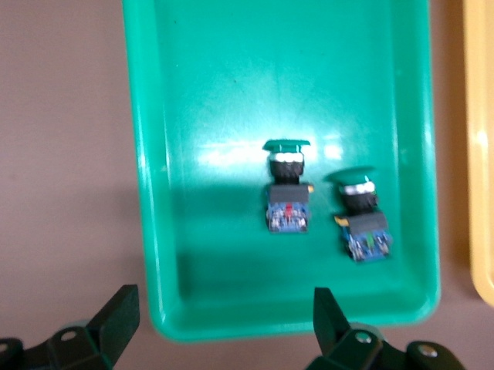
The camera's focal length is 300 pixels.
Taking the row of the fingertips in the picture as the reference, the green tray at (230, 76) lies above it.
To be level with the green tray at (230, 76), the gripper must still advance 12.4 centimetres.
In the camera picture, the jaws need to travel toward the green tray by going up.
